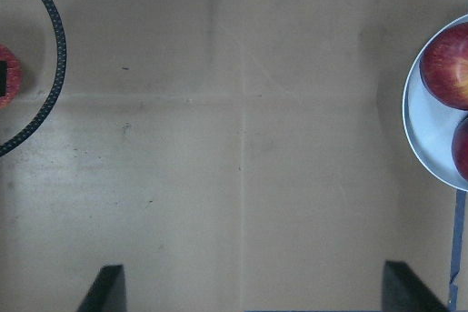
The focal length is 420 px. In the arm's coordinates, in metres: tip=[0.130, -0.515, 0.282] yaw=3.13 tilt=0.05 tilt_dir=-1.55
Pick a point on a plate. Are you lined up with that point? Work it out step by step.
Plate: at (431, 121)
Spot straight below the gripper: (234, 162)
Gap right in the image ≈ 0.199 m
Gap up in the image ≈ 0.039 m
Image right, in the arm's axes = (cos(yaw), sin(yaw)) = (cos(3.13), sin(3.13)) = (-1.000, 0.012)
Image up, in the arm's axes = (-sin(yaw), cos(yaw)) = (-0.012, -1.000)
Move = gap right × image right + gap up × image up = 0.199 × (-1.000, 0.012) + 0.039 × (-0.012, -1.000) = (-0.199, -0.037) m
Target = tip + move = (0.130, -0.515) + (-0.199, -0.037) = (-0.069, -0.552) m
Length of the move = √((-0.199)² + (-0.037)²) = 0.202 m
Lined up (within 0.02 m)? 0.202 ≥ 0.02, so no
